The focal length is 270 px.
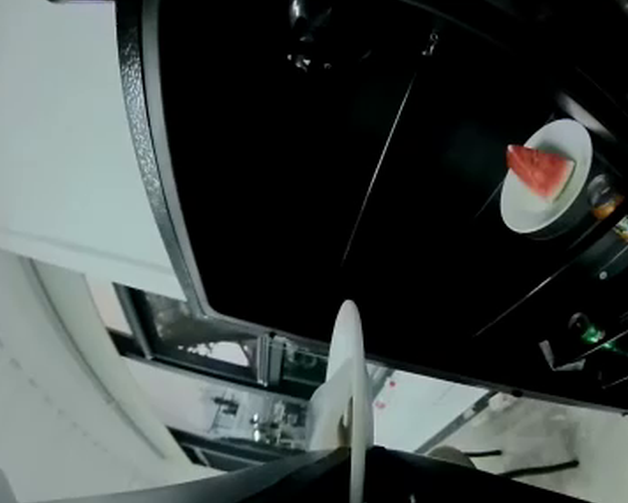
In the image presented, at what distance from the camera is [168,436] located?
2280 mm

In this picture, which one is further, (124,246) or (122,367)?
(122,367)

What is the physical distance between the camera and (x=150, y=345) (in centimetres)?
149.1

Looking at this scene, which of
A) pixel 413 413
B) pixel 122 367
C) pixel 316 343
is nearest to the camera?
pixel 316 343

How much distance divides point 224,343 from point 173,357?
423 mm

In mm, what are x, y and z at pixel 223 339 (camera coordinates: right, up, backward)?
(-517, -468, -1411)

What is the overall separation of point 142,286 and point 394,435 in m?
1.315

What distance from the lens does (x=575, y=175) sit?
0.193 meters

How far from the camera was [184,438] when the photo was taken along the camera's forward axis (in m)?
2.268

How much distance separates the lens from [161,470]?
108.45 inches

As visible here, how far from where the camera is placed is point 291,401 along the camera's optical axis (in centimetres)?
148.9

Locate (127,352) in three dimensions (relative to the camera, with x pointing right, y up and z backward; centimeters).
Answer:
(-124.6, -58.2, -152.8)

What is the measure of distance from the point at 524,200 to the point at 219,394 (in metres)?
1.997

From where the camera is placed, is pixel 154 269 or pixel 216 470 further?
pixel 216 470

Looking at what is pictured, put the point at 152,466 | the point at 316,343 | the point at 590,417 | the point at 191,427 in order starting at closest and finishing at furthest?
1. the point at 316,343
2. the point at 590,417
3. the point at 191,427
4. the point at 152,466

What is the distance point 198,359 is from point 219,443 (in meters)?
1.506

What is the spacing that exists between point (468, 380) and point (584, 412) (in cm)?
65.3

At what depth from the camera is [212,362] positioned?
1512 mm

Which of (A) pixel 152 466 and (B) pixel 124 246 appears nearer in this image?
(B) pixel 124 246

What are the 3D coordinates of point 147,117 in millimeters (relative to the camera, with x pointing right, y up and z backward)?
(-105, 88, -159)

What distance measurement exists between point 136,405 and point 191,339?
1.274 metres

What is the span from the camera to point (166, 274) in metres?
0.801

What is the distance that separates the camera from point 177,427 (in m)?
2.142
